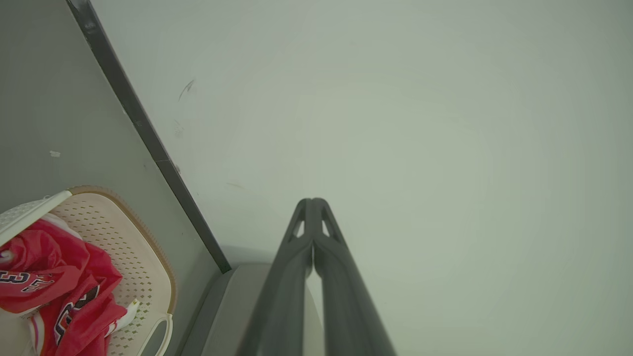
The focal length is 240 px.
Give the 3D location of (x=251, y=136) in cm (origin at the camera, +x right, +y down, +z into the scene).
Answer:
(-14.6, -8.3, 56.3)

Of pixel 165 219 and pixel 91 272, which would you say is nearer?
pixel 91 272

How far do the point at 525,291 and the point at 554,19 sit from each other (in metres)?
0.774

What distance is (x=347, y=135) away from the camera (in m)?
0.538

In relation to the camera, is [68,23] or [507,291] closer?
[68,23]

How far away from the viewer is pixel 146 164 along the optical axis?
597 mm

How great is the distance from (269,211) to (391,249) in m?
0.372

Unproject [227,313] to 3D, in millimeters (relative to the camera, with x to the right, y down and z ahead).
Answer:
(-226, 368, 627)

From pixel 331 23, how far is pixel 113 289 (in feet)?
1.925

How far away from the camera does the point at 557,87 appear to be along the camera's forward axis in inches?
16.51

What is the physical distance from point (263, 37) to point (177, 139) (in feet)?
1.058

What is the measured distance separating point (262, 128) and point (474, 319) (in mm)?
993

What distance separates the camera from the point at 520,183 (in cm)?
53.5

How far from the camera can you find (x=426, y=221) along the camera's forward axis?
25.20 inches

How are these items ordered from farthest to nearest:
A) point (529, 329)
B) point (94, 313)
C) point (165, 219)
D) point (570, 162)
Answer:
point (529, 329), point (165, 219), point (570, 162), point (94, 313)

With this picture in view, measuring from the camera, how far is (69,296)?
347mm

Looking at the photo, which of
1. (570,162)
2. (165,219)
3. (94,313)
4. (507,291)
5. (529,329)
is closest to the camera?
(94,313)

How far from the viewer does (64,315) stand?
33.0cm

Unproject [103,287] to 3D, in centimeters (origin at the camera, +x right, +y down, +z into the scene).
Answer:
(-35.3, 19.3, 39.3)

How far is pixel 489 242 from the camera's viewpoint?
64.6 cm

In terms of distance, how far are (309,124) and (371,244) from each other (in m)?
0.407

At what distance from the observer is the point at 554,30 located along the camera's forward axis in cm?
37.4

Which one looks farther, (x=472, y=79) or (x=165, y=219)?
(x=165, y=219)
